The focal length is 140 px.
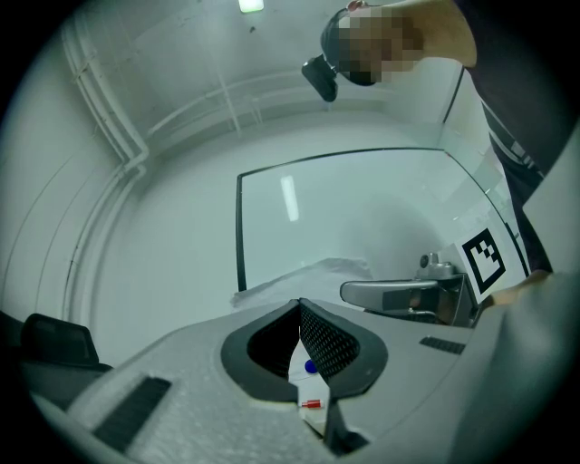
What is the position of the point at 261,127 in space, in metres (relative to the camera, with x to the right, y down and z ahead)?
(-0.396, -1.360, 1.498)

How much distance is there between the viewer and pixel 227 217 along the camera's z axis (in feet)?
2.585

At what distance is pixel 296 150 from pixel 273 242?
1.044m

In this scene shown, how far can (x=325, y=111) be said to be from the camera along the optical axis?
1.664m

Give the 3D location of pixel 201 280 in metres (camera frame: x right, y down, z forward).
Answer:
(-0.464, 0.248, 0.608)

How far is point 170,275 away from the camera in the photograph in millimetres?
639

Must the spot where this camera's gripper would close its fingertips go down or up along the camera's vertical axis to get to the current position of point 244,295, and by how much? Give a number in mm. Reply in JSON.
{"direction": "down", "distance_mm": 78}

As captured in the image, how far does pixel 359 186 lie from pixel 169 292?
1.039 metres

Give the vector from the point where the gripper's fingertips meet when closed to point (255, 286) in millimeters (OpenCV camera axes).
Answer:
(-83, 58, 153)

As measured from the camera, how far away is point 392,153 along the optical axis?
46.1 centimetres

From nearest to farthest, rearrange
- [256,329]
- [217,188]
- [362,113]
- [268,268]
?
[256,329] < [268,268] < [217,188] < [362,113]

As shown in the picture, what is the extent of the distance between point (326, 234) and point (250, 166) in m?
0.999

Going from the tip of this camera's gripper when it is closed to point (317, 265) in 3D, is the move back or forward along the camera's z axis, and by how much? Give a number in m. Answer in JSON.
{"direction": "forward", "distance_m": 0.151}

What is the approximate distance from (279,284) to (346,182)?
35.1 centimetres

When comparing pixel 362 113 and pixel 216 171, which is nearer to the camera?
pixel 216 171

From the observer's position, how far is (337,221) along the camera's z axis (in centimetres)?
33.5

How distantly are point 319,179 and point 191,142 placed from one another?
2.355 metres

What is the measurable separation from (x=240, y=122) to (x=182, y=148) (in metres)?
1.008

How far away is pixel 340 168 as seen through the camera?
1.424 ft

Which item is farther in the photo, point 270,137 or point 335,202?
point 270,137

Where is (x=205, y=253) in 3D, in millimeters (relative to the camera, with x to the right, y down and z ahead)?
(-481, 117, 682)

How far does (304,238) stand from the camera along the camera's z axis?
323mm

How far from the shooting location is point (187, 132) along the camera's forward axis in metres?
1.337

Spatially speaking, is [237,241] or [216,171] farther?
[216,171]

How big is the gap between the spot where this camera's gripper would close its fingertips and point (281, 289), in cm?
16.0

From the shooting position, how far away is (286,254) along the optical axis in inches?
12.22

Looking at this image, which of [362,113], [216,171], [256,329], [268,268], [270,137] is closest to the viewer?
[256,329]
